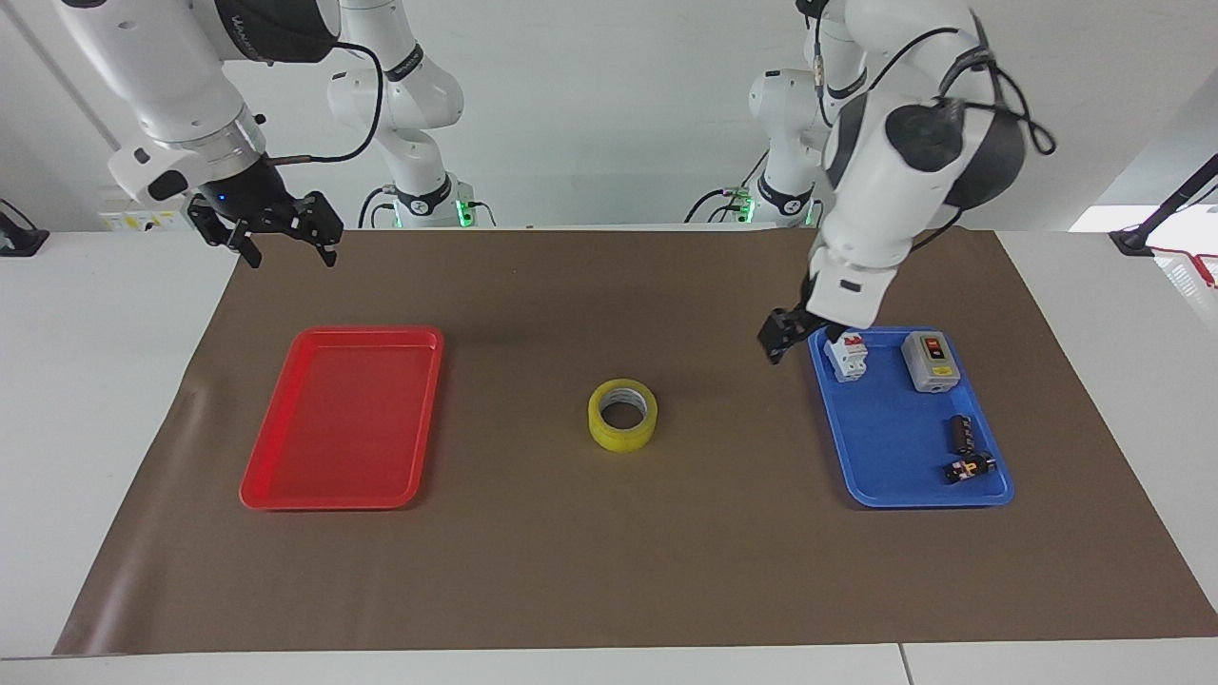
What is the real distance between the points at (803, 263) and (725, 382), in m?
0.342
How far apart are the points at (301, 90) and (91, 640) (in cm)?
139.0
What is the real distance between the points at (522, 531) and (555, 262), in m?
0.552
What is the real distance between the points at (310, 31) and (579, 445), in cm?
65.6
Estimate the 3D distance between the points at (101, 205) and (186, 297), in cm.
115.1
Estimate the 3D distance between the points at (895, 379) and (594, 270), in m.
0.594
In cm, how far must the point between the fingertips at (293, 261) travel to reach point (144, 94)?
26.4
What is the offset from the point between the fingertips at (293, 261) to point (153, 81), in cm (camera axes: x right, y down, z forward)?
2.3, -11.0, -25.0
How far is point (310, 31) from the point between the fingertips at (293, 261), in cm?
28.9
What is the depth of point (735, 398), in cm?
101.2
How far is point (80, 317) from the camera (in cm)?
108.1
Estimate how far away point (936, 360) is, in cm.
99.5
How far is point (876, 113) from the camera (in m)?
0.558
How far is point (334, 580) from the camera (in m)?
0.823
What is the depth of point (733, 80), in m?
1.653
